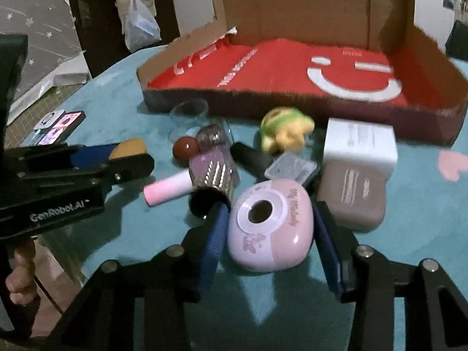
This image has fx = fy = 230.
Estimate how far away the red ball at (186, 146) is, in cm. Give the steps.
Actual size ≈ 2.6 cm
Edge pixels: (175, 160), (195, 138)
Size in the image = √((195 - 175)² + (160 - 138)²) = 30 px
Distance = focal length × actual size / size in the image = 230 × 2.6 / 30 = 19.9 cm
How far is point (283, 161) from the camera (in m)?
0.167
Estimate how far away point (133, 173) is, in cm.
14.8
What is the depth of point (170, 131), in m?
0.240
